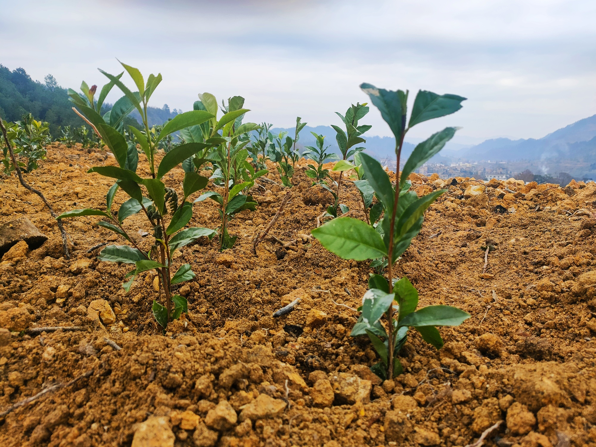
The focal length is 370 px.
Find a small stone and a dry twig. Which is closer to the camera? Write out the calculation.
Small stone: pixel (262, 408), depth ≈ 31.3 cm
Dry twig: pixel (270, 224), depth ≈ 68.8 cm
Comparison: 31.3 < 68.8
Closer: small stone
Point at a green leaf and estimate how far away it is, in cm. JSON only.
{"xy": [350, 239], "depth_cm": 35.6}
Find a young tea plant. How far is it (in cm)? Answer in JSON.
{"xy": [395, 231], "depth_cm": 35.7}
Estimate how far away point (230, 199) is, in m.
0.669
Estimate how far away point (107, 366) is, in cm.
36.1
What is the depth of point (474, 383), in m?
0.356
